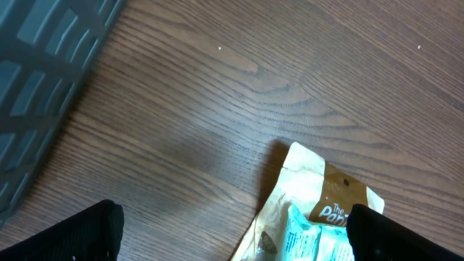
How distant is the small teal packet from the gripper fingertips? The small teal packet sits 0.16 m from the gripper's fingertips.
